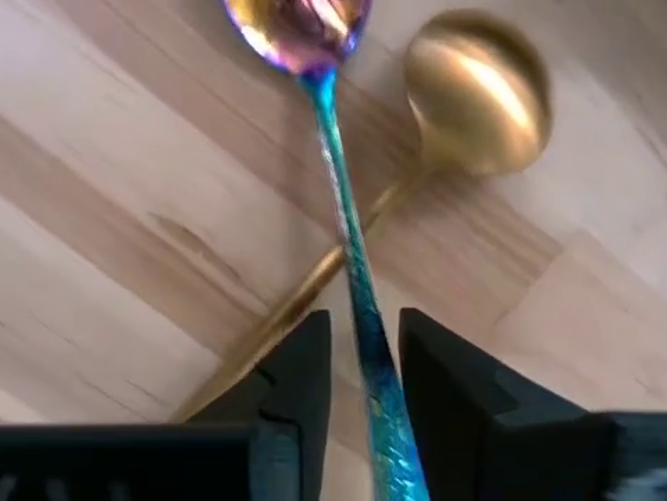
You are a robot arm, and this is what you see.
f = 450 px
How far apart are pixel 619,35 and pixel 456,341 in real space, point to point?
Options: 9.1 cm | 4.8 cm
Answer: 9.1 cm
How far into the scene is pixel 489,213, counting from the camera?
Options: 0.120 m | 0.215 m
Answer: 0.120 m
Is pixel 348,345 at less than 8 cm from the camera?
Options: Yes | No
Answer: No
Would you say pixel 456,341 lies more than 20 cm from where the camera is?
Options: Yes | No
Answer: No
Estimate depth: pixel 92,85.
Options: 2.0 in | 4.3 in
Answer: 4.3 in
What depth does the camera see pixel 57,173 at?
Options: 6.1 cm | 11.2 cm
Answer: 11.2 cm
